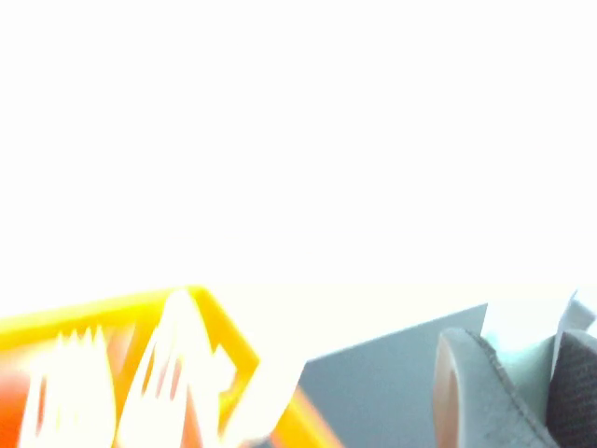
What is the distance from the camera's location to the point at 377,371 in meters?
0.56

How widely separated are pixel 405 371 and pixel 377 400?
66 mm

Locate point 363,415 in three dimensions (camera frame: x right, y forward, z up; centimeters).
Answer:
(6.1, 50.3, -16.4)

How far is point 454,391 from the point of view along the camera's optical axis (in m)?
0.10

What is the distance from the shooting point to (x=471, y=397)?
85mm

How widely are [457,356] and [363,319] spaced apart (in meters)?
0.53

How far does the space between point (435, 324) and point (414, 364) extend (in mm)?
93

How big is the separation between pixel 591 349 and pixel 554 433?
0.75 inches

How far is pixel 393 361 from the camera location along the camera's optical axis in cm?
58.4

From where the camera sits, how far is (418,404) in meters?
0.54

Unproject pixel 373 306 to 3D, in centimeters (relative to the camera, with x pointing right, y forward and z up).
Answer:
(8.8, 62.8, -8.3)

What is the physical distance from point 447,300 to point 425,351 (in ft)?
0.26

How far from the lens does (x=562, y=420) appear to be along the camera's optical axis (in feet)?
0.35

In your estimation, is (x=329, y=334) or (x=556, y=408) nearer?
(x=556, y=408)

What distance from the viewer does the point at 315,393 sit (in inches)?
19.77

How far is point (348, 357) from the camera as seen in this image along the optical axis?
56.2 cm

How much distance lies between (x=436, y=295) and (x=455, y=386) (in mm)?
584

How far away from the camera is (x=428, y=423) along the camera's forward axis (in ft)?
1.73

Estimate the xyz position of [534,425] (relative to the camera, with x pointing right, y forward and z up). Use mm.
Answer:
(33, 78, -26)
